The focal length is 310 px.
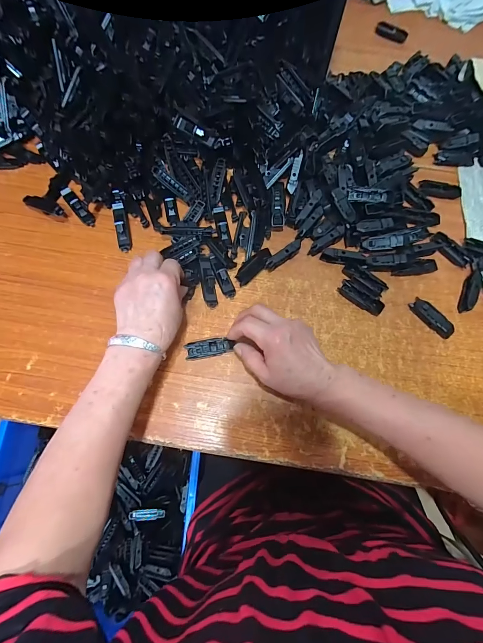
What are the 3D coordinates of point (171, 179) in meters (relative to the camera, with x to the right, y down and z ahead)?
(-0.108, -0.220, 0.478)

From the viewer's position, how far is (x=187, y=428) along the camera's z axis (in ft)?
1.268

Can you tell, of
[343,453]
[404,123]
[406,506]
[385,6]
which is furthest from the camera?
[385,6]

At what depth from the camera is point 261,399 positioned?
0.401 m

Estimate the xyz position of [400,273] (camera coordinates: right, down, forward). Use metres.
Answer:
(0.240, -0.072, 0.466)

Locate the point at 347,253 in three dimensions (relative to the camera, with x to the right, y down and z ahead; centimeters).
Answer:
(15.5, -10.0, 45.1)

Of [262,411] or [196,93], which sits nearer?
[262,411]

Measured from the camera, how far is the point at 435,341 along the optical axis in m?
0.428

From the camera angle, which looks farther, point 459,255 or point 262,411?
point 459,255

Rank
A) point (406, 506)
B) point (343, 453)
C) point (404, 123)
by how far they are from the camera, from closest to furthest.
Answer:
point (343, 453) < point (406, 506) < point (404, 123)

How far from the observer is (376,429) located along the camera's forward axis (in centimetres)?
30.5

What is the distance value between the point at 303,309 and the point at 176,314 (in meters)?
0.187

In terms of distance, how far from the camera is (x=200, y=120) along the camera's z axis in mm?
463

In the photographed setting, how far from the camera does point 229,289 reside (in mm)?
445

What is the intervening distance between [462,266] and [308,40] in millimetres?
419

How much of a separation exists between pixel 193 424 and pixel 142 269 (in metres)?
0.201

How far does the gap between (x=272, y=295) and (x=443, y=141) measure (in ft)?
1.368

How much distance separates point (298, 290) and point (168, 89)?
0.355 m

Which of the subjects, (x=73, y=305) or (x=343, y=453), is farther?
(x=73, y=305)

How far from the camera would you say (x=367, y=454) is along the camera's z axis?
15.02 inches

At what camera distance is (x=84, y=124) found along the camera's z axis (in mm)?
485

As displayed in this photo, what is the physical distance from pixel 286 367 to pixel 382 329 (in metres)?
0.192

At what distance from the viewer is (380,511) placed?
41.1 cm
